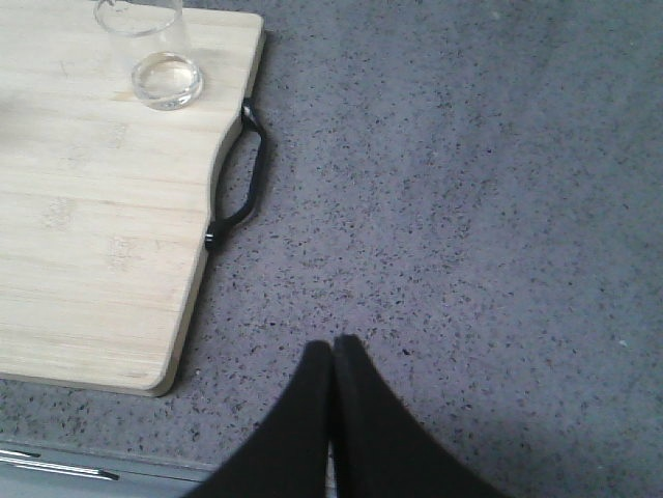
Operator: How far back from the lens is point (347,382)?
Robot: Around 9.3 centimetres.
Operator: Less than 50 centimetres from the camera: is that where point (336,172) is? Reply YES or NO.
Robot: YES
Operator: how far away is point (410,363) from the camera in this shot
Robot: 26.4 centimetres from the camera.
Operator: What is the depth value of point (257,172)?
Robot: About 31.2 centimetres.
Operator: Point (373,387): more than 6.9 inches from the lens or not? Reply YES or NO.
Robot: NO
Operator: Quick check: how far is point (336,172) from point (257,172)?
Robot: About 5.1 centimetres, straight-line.
